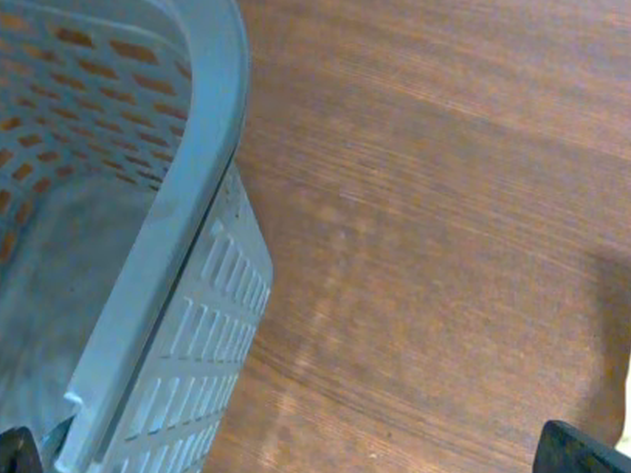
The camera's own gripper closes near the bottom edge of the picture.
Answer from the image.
left or right from the gripper to the basket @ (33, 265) = Left
the basket along-axis offset from the fingertips = 32.7 centimetres
